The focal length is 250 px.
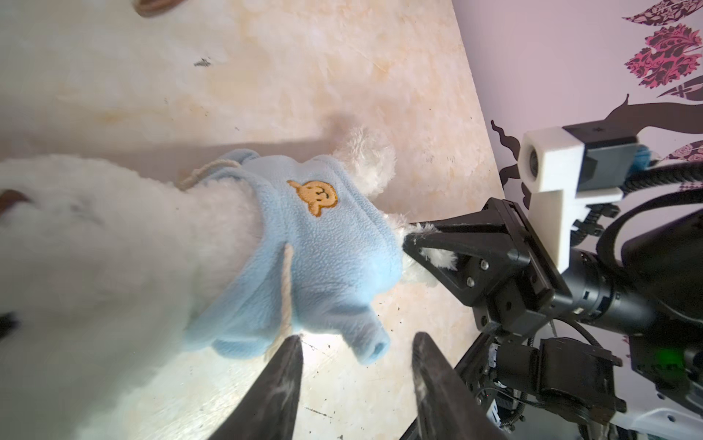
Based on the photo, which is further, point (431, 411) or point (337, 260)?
point (337, 260)

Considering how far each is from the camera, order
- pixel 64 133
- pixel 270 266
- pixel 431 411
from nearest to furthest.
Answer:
pixel 431 411 → pixel 270 266 → pixel 64 133

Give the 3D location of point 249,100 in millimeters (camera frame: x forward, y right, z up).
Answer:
(242, -104, 100)

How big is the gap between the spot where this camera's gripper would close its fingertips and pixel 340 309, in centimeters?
4.8

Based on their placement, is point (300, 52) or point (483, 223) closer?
point (483, 223)

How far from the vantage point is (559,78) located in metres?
0.518

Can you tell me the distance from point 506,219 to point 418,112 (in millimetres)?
271

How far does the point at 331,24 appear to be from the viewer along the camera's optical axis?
12.88 inches

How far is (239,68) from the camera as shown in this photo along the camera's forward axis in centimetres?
24.0

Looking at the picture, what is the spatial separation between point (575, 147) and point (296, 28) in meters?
0.298

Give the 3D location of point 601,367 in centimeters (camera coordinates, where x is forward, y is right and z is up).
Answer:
(30.4, 30.5, -18.4)

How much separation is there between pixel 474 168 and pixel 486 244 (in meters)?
0.373

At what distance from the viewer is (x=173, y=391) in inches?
6.82

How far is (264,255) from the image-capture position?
0.440 ft

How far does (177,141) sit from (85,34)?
85 millimetres

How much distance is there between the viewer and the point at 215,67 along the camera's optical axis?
227 mm

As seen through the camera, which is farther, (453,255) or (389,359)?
(389,359)

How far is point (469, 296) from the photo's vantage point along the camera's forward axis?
203 millimetres

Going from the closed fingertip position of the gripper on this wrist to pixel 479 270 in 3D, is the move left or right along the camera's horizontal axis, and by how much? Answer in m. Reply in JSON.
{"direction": "right", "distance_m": 0.097}

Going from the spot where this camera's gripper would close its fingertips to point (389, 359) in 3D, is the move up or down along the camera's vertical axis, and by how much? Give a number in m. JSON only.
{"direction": "down", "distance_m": 0.117}

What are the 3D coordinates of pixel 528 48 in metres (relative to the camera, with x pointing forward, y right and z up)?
(0.543, 0.385, 0.333)

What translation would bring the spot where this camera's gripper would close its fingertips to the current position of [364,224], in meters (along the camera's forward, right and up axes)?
(0.074, 0.007, 0.042)

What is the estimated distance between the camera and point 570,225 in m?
0.161

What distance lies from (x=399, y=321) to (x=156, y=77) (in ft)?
1.111

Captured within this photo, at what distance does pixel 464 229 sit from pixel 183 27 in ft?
0.958

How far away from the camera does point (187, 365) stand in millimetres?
180

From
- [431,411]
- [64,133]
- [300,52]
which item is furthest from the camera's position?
[300,52]
